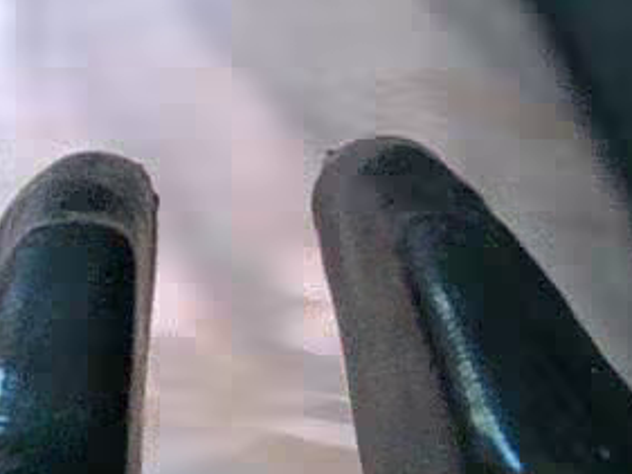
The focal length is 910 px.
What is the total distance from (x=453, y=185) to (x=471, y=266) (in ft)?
0.054

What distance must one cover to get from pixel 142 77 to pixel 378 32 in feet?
0.262

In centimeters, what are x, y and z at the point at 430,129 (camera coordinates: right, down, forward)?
(3.4, -3.3, 27.8)

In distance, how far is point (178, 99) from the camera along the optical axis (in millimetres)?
274

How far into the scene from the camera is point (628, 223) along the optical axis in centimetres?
29.2

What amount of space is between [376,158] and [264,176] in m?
0.166

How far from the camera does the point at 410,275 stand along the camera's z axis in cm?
7.2

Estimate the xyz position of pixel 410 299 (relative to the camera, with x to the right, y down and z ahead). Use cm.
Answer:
(0.7, 0.5, 7.1)

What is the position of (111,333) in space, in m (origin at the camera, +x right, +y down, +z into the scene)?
(-0.015, 0.007, 0.064)

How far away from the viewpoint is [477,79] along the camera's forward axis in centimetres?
29.9

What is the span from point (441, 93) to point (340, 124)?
0.039m

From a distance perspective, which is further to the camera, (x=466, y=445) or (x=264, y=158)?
(x=264, y=158)

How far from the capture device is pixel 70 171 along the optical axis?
0.087 metres

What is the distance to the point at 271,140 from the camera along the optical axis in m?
0.266

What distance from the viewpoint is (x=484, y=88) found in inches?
11.74

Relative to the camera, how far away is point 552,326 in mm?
68

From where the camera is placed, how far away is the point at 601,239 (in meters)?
0.283
